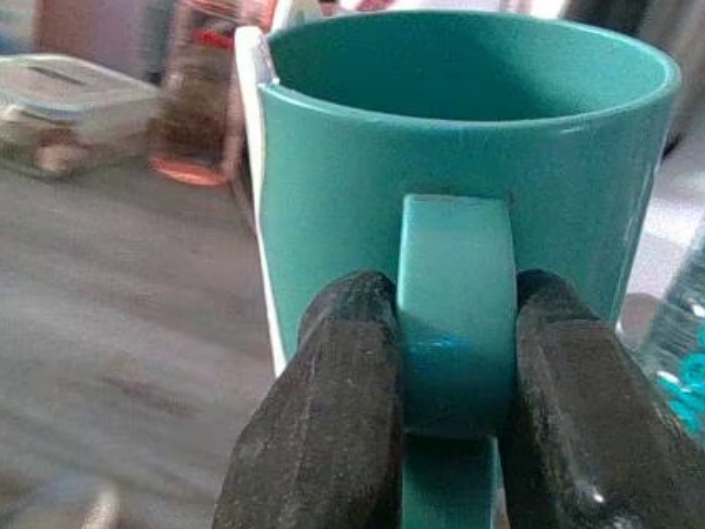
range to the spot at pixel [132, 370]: 33.0 cm
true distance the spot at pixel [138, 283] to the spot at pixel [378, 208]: 33.2 cm
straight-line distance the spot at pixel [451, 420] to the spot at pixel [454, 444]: 0.7 cm
